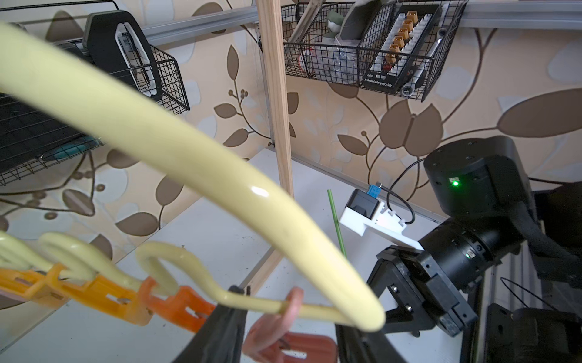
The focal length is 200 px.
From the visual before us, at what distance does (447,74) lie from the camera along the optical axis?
43.1 centimetres

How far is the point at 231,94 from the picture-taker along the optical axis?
642 mm

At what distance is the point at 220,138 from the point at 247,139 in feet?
0.39

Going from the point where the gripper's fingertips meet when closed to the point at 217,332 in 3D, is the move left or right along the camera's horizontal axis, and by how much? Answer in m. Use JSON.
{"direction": "left", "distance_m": 0.024}

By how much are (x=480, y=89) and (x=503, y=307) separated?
1.327ft

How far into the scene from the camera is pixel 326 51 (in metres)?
0.39

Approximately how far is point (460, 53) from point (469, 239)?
0.38m

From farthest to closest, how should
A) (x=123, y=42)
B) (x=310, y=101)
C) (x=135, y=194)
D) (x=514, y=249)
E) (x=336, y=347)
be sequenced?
(x=310, y=101) > (x=135, y=194) > (x=123, y=42) > (x=514, y=249) > (x=336, y=347)

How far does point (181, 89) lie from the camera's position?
35.8 centimetres

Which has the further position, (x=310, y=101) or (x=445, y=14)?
(x=310, y=101)

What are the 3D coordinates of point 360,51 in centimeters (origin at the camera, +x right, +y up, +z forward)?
(12.2, 21.2, 35.3)

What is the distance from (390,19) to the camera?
393mm

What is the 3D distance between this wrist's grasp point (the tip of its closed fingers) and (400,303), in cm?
18.7

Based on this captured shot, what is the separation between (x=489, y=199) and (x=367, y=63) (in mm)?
297

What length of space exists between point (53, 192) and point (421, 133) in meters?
0.83

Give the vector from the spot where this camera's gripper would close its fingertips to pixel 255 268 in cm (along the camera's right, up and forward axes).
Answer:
(-8.4, -14.5, 38.7)

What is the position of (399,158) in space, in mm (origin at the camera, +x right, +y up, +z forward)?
(323, 64, 598)

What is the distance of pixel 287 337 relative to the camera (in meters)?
0.09

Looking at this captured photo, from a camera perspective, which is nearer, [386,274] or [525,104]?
[386,274]

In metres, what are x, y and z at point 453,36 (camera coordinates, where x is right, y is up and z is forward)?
(0.289, 0.241, 0.359)

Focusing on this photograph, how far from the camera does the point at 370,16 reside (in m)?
0.39

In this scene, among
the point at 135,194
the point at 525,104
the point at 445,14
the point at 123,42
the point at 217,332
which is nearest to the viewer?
the point at 217,332

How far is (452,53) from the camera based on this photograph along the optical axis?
40.9 centimetres

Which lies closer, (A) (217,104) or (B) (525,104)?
(B) (525,104)

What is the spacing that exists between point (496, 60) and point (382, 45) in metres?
0.21

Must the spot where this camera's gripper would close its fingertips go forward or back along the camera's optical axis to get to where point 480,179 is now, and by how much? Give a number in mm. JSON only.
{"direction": "forward", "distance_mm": 88}

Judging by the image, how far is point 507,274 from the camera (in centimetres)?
43.1
